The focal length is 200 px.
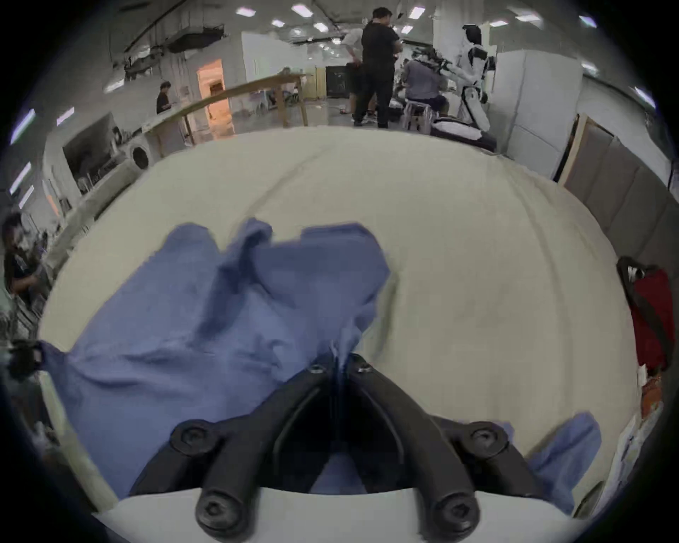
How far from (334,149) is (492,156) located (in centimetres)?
57.0

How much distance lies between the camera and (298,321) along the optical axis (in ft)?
0.463

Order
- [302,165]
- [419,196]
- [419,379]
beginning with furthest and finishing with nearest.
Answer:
[302,165] > [419,196] > [419,379]

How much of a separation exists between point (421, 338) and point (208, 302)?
0.591 feet

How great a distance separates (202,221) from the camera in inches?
10.37

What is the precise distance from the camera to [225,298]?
0.508 ft

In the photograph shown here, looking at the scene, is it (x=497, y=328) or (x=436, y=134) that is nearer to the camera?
(x=497, y=328)

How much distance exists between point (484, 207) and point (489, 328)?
224 mm

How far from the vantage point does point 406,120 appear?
215.1 cm

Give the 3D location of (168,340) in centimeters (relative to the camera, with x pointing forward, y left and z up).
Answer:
(12.9, 15.2, -6.1)

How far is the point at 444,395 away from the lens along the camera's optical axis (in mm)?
119

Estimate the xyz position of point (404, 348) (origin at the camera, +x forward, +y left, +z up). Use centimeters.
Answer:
(14.6, -5.1, -6.0)

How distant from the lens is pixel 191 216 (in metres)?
0.280

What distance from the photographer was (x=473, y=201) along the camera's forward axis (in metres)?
0.274

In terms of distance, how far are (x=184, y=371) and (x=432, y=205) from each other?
1.127 ft

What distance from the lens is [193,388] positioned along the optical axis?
10.9 cm

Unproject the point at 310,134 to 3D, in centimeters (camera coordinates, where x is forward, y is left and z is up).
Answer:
(55.1, 9.5, 44.8)

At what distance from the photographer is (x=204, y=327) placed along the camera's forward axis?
5.43 inches

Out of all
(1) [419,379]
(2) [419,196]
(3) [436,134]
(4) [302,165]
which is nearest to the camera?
(1) [419,379]

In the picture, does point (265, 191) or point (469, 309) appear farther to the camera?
point (265, 191)

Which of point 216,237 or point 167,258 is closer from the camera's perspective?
point 167,258

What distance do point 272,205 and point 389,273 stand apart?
19.7 centimetres

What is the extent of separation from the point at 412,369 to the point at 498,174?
1.784 ft
